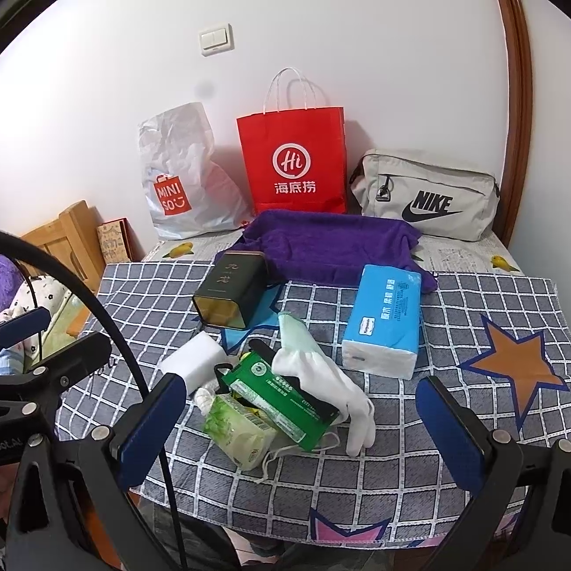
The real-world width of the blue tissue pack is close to 0.085 metres.
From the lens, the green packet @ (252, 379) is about 0.294 metres away.
